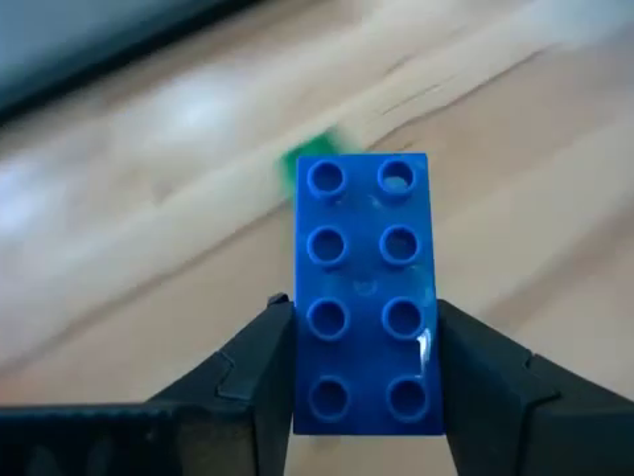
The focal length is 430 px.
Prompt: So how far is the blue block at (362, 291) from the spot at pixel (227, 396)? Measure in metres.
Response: 0.041 m

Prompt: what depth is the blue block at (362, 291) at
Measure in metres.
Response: 0.093 m

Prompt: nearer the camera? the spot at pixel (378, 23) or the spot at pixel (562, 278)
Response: the spot at pixel (562, 278)

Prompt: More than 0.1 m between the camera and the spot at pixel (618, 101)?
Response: yes

